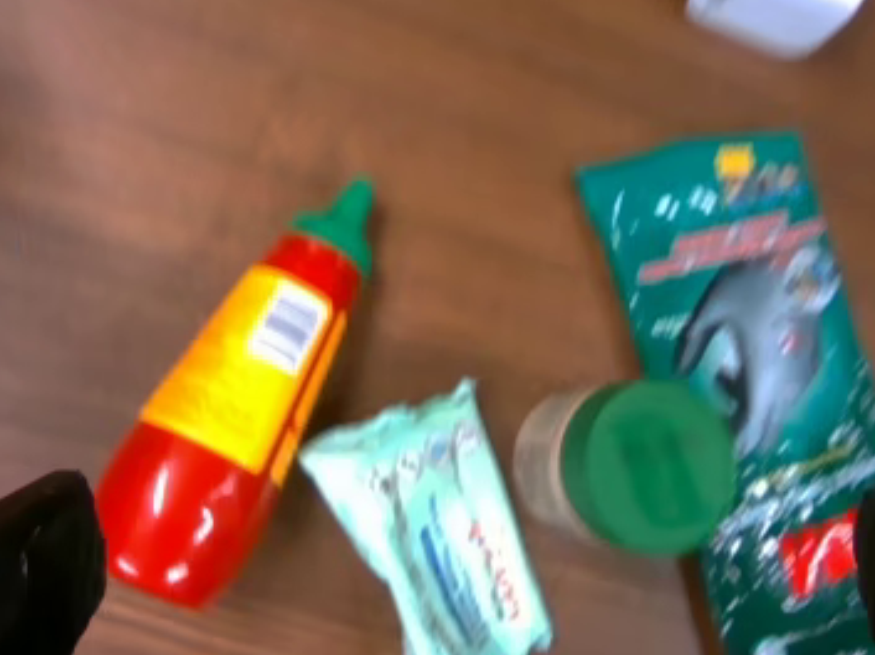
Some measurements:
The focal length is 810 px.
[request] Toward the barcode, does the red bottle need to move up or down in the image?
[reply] up
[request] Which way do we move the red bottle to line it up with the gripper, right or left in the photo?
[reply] right
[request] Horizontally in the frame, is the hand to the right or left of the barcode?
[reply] right
